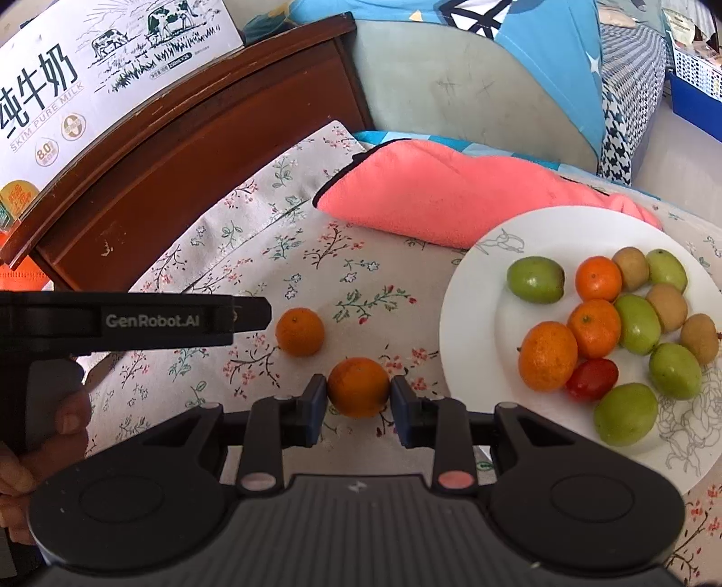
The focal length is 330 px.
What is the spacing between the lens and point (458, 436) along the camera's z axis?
7.3 cm

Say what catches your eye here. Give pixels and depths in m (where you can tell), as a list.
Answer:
- white plate (478,289): 0.191 m
- milk carton box (90,76)
- folded pink towel (451,190): 0.241 m

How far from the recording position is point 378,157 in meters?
0.284

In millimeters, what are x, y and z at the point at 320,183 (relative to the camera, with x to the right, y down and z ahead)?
(-41, -137, 365)

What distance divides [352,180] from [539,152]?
0.676ft

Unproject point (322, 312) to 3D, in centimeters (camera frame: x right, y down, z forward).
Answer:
(-2.3, 0.6, 23.5)

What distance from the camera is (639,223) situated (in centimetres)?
17.5

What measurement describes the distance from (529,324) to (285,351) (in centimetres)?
14.9

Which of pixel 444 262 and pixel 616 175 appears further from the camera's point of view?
pixel 616 175

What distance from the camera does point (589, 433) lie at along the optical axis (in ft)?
0.416

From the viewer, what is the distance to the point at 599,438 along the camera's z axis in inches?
4.86

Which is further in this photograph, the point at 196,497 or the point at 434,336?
the point at 434,336

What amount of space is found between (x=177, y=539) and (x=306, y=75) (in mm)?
443

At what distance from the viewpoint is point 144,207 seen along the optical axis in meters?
0.294

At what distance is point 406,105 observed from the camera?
0.383 m

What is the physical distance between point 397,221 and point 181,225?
9.40 inches

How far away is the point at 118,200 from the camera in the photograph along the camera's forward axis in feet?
0.887

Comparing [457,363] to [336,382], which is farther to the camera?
[457,363]
